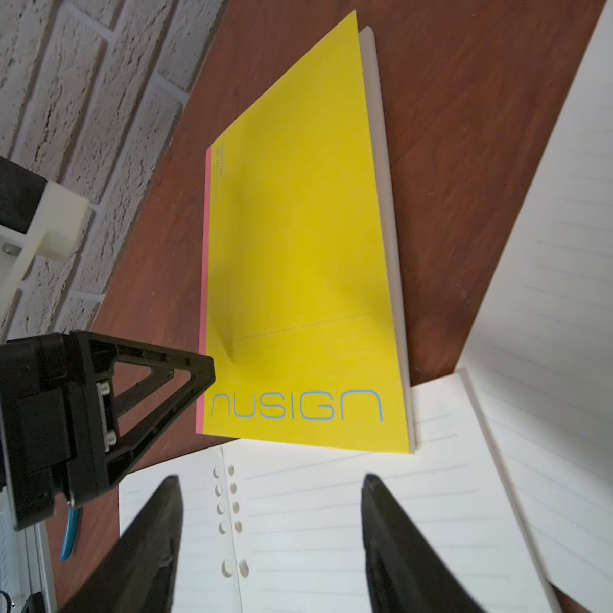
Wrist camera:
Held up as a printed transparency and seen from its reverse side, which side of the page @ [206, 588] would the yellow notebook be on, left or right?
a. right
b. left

b. left

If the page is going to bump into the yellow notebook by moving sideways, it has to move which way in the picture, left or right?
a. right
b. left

a. right

